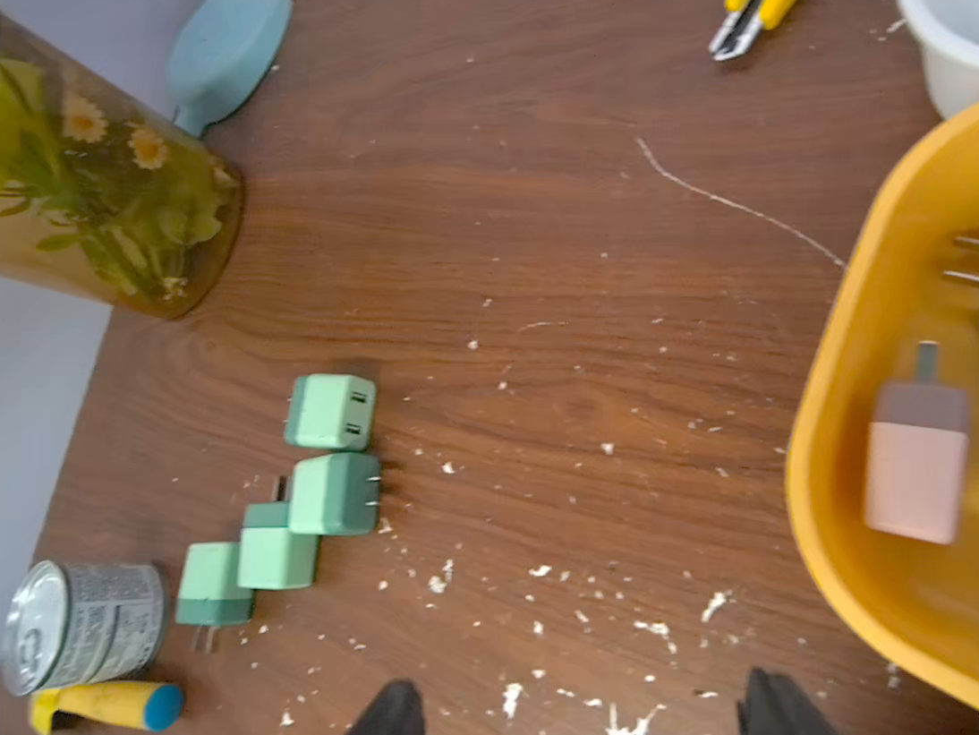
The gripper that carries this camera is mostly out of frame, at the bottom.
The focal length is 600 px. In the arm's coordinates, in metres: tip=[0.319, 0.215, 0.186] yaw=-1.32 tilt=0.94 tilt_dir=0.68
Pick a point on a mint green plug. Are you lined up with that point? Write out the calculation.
Mint green plug: pixel (277, 553)
Going straight down, the gripper lands at: (783, 663)
Offset right in the picture ≈ -0.278 m
Offset up in the picture ≈ 0.046 m
Picture right, in the arm's axes = (cos(yaw), sin(yaw)) = (cos(-1.32), sin(-1.32)) = (0.248, -0.969)
Picture up, in the arm's axes = (-sin(yaw), cos(yaw)) = (0.969, 0.248)
Move = offset right × picture right + offset up × picture up = -0.278 × (0.248, -0.969) + 0.046 × (0.969, 0.248) = (-0.024, 0.281) m
New position = tip + move = (0.319, 0.215) + (-0.024, 0.281) = (0.295, 0.496) m
Distance to move = √((-0.024)² + 0.281²) = 0.282 m
Lined up (within 0.02 m)? 0.282 ≥ 0.02, so no
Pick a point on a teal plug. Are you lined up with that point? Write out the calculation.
Teal plug: pixel (331, 411)
Going straight down, the gripper lands at: (783, 663)
Offset right in the picture ≈ -0.245 m
Offset up in the picture ≈ 0.123 m
Picture right, in the arm's axes = (cos(yaw), sin(yaw)) = (cos(-1.32), sin(-1.32)) = (0.248, -0.969)
Picture up, in the arm's axes = (-sin(yaw), cos(yaw)) = (0.969, 0.248)
Move = offset right × picture right + offset up × picture up = -0.245 × (0.248, -0.969) + 0.123 × (0.969, 0.248) = (0.058, 0.268) m
New position = tip + move = (0.319, 0.215) + (0.058, 0.268) = (0.377, 0.483) m
Distance to move = √(0.058² + 0.268²) = 0.274 m
Lined up (within 0.02 m)? 0.274 ≥ 0.02, so no
